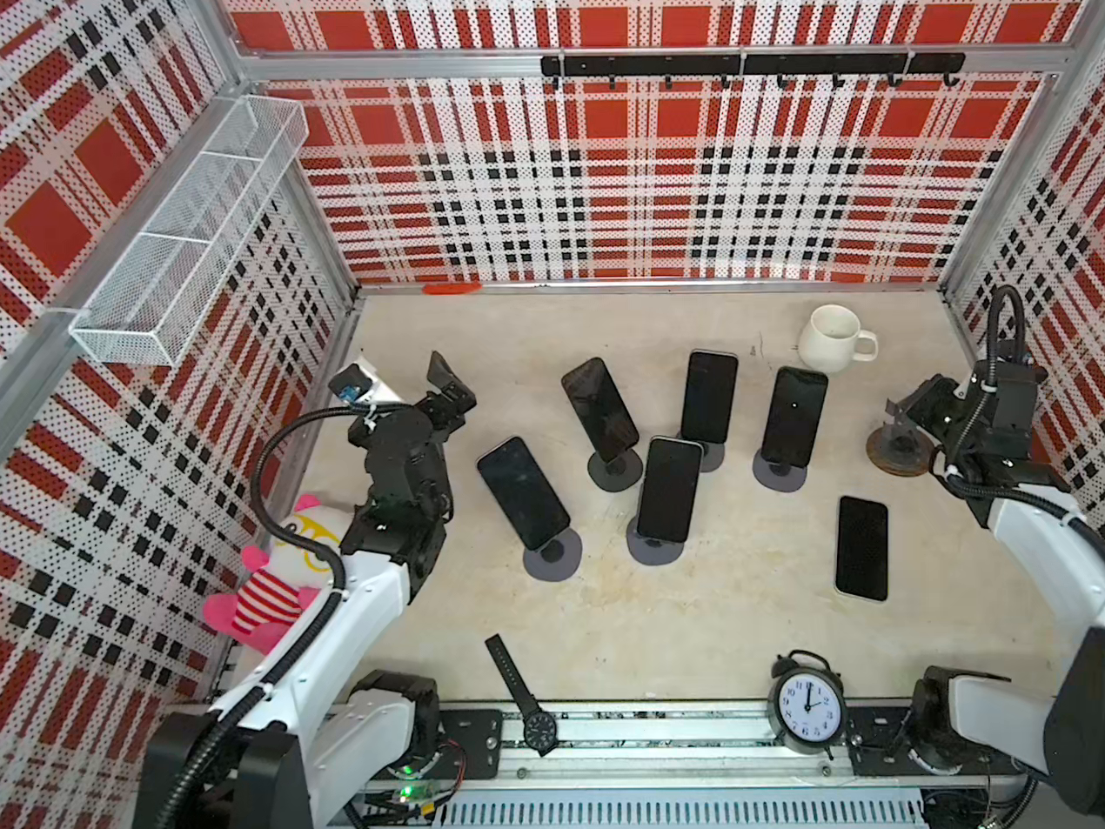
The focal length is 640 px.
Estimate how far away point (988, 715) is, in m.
0.584
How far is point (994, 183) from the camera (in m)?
1.082
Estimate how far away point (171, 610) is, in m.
0.793
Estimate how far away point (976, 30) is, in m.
0.899
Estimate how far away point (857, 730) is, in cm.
75.1
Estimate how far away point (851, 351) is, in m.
1.090
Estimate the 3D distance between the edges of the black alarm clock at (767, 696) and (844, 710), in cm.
9.1
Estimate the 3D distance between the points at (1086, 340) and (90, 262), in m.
1.256
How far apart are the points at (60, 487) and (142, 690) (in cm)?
27.7
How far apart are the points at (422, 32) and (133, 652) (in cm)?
85.4
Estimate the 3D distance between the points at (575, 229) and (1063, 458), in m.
0.884
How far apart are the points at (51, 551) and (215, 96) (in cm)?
60.4
